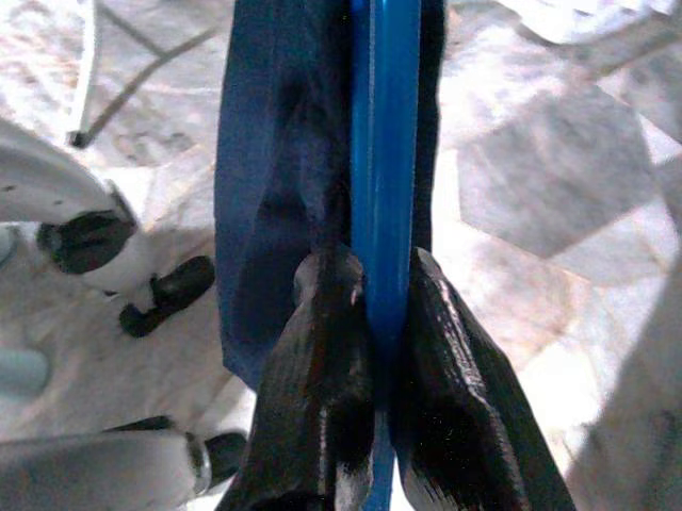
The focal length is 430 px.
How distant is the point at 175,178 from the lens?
0.842m

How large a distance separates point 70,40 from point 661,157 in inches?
51.65

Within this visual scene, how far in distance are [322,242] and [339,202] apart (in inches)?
0.40

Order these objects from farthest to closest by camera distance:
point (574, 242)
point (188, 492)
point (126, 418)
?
point (574, 242)
point (126, 418)
point (188, 492)

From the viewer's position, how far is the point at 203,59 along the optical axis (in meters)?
0.944

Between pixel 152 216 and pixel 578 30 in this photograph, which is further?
pixel 578 30

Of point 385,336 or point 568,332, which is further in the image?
point 568,332

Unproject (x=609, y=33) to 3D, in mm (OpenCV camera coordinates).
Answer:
(643, -528, 1040)

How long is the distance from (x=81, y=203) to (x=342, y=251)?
1.405 ft

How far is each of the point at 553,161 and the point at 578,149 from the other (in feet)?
0.218

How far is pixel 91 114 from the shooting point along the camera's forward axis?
87.8 cm

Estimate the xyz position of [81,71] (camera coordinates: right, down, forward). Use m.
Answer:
(-0.554, -0.381, 0.905)

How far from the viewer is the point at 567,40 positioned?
1.015 meters

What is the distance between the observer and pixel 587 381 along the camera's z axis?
2.509 ft

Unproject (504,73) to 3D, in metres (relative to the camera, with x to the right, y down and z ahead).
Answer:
(0.370, -0.408, 0.985)

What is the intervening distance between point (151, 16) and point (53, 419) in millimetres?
855

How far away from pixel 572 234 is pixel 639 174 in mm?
223

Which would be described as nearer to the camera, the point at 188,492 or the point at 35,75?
the point at 188,492

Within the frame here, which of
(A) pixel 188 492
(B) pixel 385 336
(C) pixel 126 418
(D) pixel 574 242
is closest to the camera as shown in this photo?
(B) pixel 385 336

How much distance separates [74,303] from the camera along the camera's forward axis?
75.0 centimetres

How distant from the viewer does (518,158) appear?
91.3 centimetres

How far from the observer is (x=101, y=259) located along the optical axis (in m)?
0.459

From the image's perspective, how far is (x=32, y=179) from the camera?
364mm
